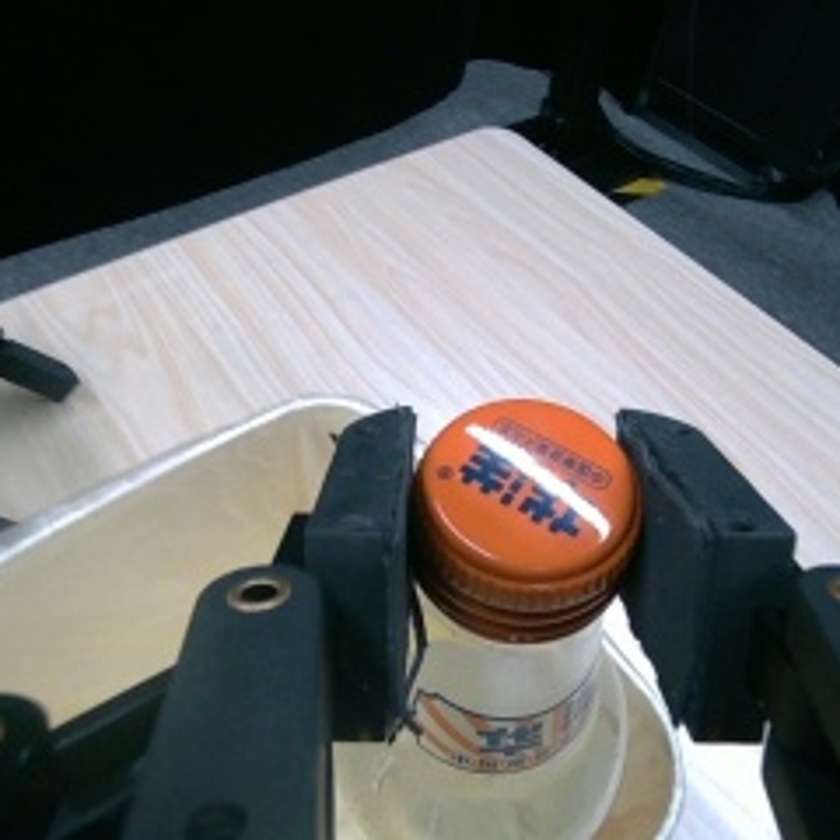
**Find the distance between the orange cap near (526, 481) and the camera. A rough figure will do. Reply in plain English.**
From the lens, the orange cap near (526, 481) is about 0.09 meters away.

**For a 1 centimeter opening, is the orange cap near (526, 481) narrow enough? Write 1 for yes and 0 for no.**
0

